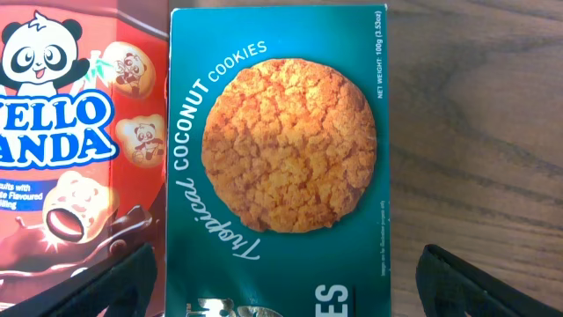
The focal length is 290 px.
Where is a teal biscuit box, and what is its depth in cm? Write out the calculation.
Position in the image: (278, 227)
Edge pixels: (168, 161), (388, 161)
Size in the image = 388 − 168 = 220 px
Actual size ≈ 7.6 cm
Depth = focal length × actual size / size in the image = 290 × 7.6 / 220 = 10.0 cm
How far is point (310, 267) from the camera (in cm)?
9.5
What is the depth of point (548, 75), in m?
0.14
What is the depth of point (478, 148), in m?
0.14
